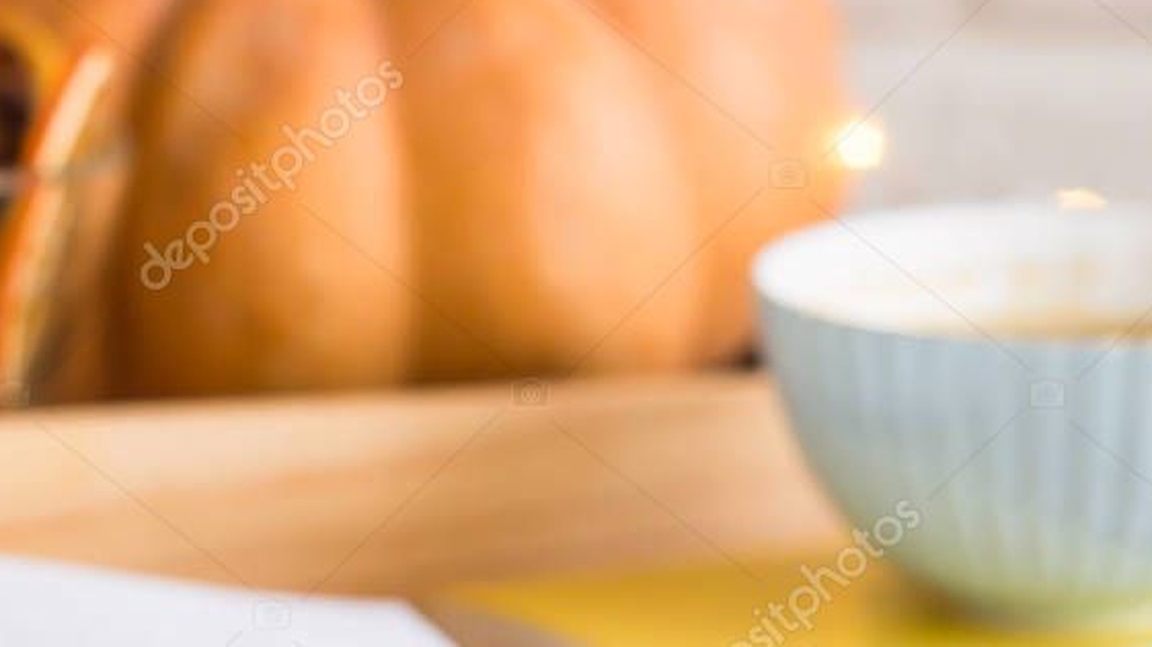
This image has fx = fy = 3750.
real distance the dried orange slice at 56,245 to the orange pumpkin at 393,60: 8 cm
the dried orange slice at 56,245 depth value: 70 cm
